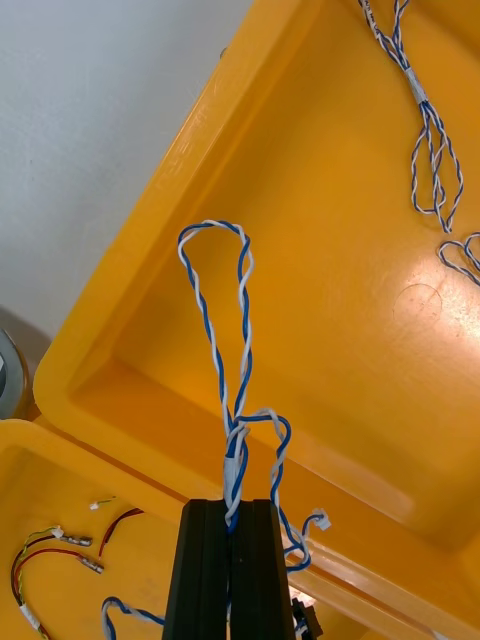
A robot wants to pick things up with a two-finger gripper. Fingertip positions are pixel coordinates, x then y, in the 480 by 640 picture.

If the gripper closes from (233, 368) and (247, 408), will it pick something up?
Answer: Yes

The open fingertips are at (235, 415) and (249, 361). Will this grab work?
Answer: Yes

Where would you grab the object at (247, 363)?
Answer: [[222, 366], [262, 376]]

